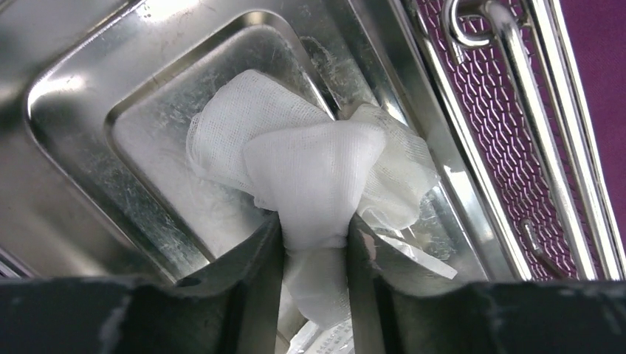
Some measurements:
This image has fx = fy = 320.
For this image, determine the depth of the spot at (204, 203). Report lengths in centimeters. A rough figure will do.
Roughly 15cm.
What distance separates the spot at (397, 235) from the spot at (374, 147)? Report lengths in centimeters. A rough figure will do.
Roughly 6cm.
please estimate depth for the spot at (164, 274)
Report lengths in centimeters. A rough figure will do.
16cm.
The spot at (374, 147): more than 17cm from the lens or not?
no
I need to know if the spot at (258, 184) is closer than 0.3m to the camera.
yes
